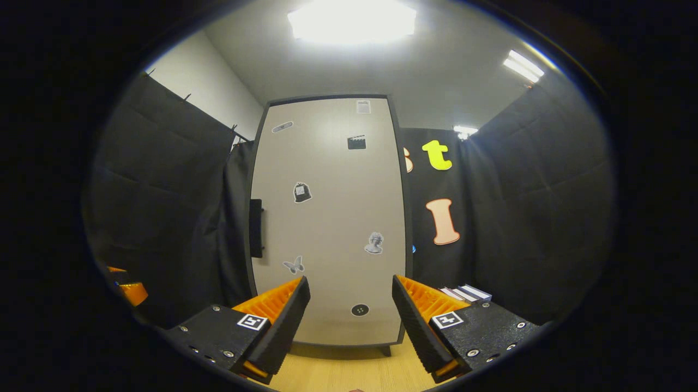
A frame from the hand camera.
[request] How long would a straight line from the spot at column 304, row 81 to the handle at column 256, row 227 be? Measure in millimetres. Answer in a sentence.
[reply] The distance of the spot at column 304, row 81 from the handle at column 256, row 227 is about 2694mm.
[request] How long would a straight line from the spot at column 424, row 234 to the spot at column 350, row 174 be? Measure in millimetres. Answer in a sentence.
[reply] The distance of the spot at column 424, row 234 from the spot at column 350, row 174 is about 887mm.
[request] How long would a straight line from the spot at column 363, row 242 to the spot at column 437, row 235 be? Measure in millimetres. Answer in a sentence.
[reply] The distance of the spot at column 363, row 242 from the spot at column 437, row 235 is about 852mm.
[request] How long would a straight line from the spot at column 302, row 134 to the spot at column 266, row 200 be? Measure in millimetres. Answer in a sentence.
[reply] The distance of the spot at column 302, row 134 from the spot at column 266, row 200 is about 221mm.
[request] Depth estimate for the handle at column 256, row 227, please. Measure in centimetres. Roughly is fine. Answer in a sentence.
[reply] The handle at column 256, row 227 lies at roughly 36cm from the camera.
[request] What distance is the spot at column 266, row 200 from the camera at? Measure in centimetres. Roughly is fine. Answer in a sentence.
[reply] In this image, the depth of the spot at column 266, row 200 is roughly 40cm.
